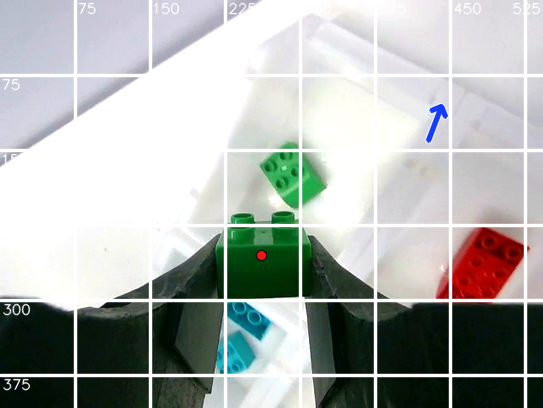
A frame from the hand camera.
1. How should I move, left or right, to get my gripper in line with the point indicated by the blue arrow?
right
